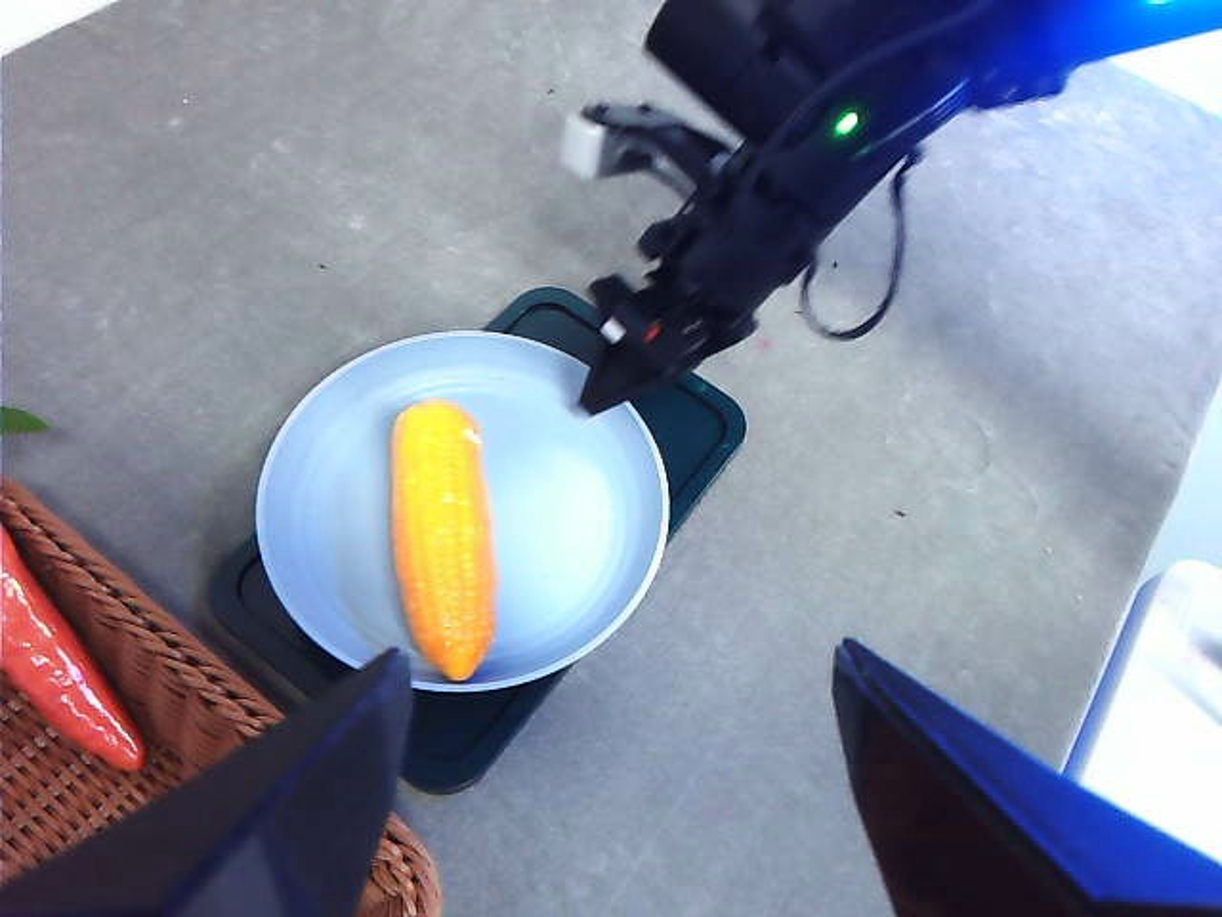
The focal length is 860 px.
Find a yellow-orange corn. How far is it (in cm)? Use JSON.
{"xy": [443, 537], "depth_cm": 41.4}
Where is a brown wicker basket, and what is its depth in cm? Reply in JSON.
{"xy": [77, 805], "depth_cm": 36.1}
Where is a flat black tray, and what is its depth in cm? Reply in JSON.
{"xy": [697, 409], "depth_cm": 51.6}
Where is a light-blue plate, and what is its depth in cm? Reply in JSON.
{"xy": [583, 497], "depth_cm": 47.2}
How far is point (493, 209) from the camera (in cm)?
58.0
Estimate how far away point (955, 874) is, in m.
0.086
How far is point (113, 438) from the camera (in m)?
0.462
